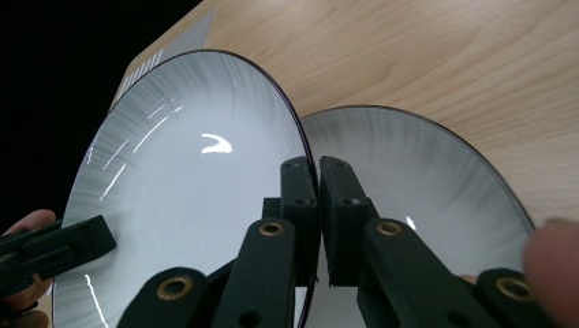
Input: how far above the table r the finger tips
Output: The tips are 7.7 cm up.
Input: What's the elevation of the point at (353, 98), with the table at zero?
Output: It's 0.0 cm up.
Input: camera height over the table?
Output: The camera is at 16.2 cm.
